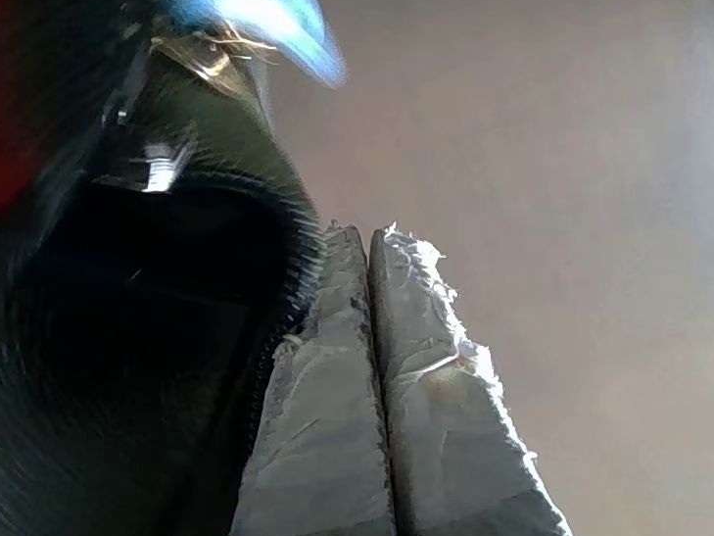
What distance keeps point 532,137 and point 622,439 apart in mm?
210

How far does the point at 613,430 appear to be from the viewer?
37.0 centimetres

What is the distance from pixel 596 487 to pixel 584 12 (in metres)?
0.286

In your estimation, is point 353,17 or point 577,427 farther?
point 577,427

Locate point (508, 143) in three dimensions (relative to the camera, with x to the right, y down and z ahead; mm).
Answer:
(60, -49, 258)

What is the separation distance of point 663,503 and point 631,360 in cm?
14.6

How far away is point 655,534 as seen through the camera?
17.51 inches

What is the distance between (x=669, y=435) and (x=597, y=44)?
24.8 centimetres

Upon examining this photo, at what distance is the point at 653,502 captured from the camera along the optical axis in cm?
42.1

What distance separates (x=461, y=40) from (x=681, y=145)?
0.367 ft

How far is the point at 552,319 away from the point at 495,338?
0.096ft

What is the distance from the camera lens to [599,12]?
24.0 cm

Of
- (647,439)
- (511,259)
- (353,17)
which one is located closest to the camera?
(353,17)

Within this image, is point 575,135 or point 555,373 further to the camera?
point 555,373

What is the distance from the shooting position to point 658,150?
10.86 inches

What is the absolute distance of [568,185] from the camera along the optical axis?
0.901ft

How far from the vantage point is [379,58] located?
230mm

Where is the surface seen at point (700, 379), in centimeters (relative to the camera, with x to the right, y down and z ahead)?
(19.0, 6.2, 36.3)

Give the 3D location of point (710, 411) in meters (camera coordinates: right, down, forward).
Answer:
(0.205, 0.084, 0.381)

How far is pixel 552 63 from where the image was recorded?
24.5 cm

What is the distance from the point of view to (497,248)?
28.4 centimetres

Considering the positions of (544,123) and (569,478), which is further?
(569,478)

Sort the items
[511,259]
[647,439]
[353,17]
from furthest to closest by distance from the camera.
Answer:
[647,439] → [511,259] → [353,17]
